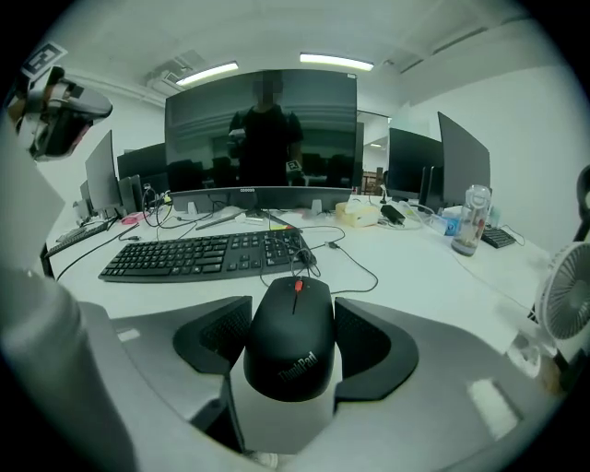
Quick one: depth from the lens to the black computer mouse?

0.076 m

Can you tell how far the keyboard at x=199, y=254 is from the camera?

0.213 m

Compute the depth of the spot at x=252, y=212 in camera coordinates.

0.472 m

